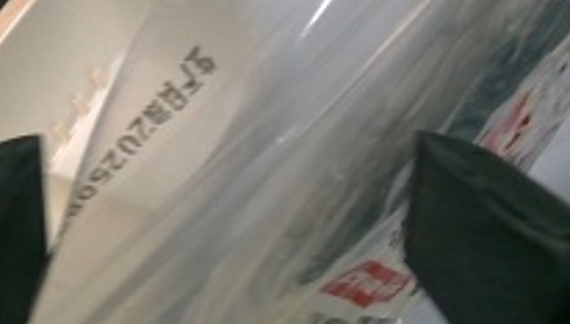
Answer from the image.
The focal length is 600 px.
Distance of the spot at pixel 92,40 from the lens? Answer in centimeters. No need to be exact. Approximately 40 cm.
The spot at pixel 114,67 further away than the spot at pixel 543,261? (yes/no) Yes.
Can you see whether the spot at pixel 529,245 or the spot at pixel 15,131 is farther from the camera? The more distant is the spot at pixel 15,131.
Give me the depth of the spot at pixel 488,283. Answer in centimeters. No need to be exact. Maybe 9 cm.
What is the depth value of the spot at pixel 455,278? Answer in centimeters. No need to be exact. Its depth is about 9 cm.
